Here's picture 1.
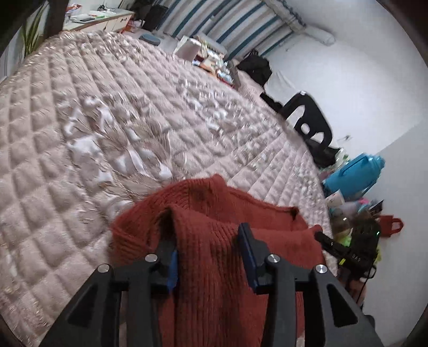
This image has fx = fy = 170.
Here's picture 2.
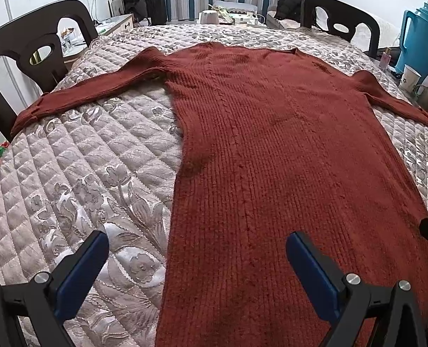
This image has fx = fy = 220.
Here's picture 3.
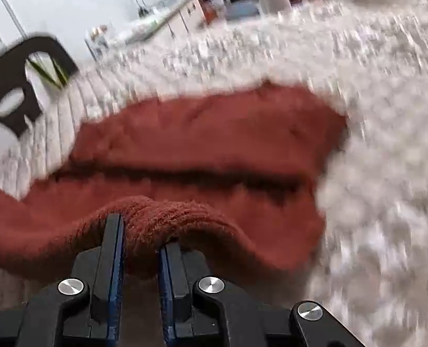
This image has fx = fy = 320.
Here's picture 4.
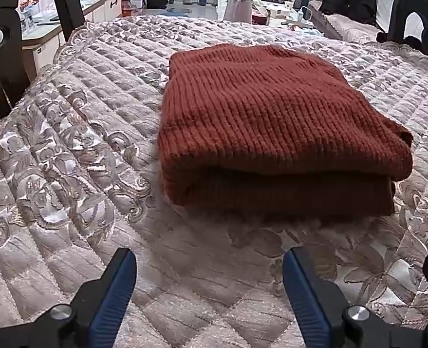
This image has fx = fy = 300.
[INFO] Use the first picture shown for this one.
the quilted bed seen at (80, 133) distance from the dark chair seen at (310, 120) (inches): 29.7
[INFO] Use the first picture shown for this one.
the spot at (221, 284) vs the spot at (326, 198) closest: spot at (221, 284)
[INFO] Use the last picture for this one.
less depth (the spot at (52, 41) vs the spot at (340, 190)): spot at (340, 190)
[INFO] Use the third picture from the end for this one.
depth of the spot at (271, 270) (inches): 5.4
